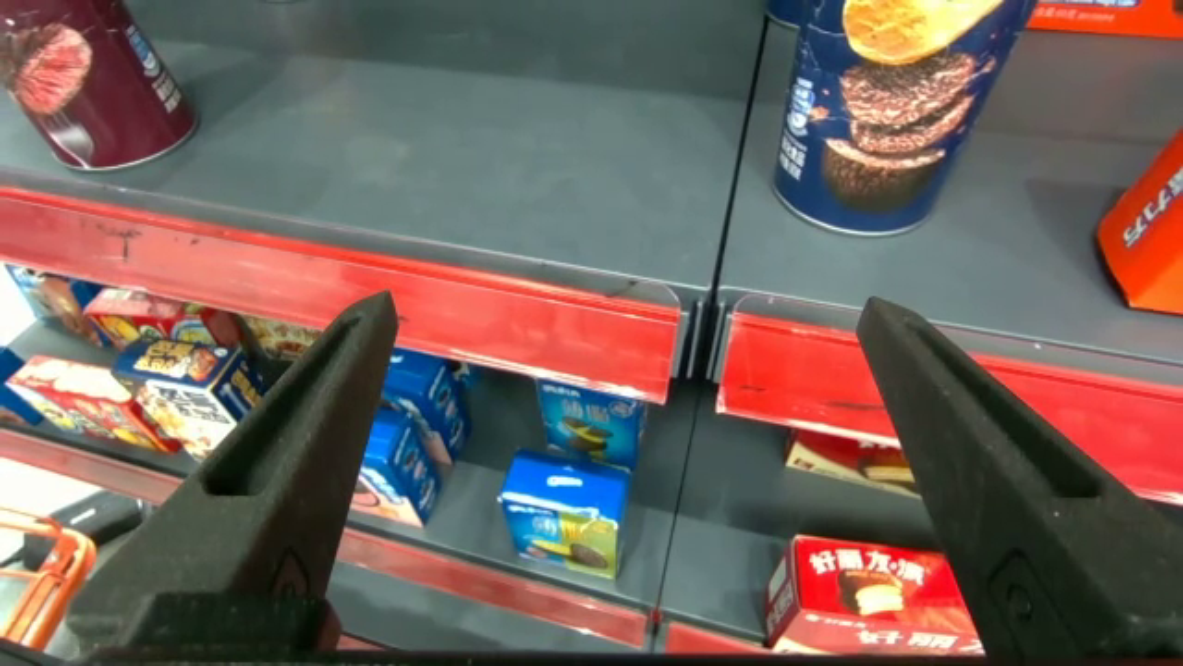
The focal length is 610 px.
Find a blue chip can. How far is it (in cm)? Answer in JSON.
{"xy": [901, 58], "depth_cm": 18.5}
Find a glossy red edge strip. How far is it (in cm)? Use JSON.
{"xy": [799, 382], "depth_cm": 21.7}
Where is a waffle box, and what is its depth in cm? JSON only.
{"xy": [191, 380], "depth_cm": 50.6}
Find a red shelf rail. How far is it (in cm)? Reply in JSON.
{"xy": [577, 611], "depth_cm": 52.7}
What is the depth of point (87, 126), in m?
0.278
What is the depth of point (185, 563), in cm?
6.5
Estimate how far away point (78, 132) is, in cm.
27.8
